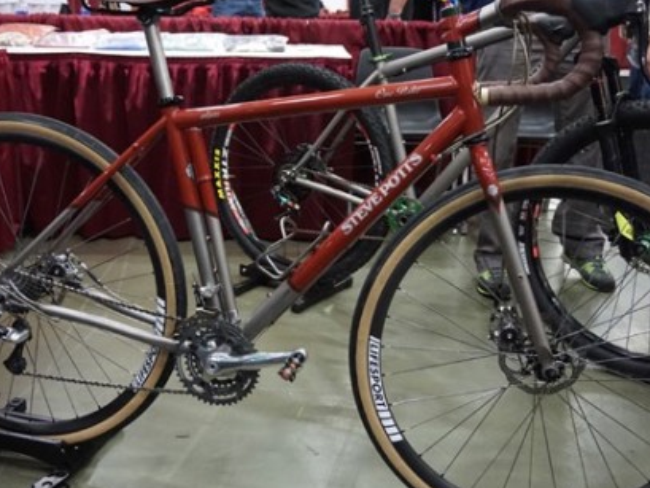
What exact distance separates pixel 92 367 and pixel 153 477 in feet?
1.85

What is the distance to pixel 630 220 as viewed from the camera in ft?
5.13

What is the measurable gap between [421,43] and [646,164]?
1529 mm

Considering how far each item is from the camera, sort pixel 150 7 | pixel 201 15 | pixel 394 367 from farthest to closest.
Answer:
pixel 201 15 > pixel 394 367 > pixel 150 7

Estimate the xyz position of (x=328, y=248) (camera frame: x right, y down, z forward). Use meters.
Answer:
(0.01, 0.01, 1.41)

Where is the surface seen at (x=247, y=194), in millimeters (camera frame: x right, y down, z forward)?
(-339, -215, 3059)

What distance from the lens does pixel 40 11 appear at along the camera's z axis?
13.0 ft

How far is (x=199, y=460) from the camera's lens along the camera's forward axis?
1673mm

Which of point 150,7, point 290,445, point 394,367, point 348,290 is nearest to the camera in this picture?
point 150,7

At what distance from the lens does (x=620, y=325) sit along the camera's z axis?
2430mm

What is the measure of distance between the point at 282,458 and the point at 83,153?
2.75ft

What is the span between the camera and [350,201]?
2.18 m

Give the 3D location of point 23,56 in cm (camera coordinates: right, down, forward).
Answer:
(-124, -77, 287)

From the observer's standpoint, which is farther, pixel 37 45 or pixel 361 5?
pixel 37 45

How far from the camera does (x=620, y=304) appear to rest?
2.52m

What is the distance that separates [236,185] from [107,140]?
571mm

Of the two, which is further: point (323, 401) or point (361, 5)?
point (361, 5)

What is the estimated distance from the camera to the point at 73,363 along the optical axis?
6.76 feet

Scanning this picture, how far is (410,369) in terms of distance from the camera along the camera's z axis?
2.10 meters

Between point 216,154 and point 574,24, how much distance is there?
4.87 feet

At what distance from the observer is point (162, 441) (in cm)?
174

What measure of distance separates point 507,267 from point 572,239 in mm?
1242
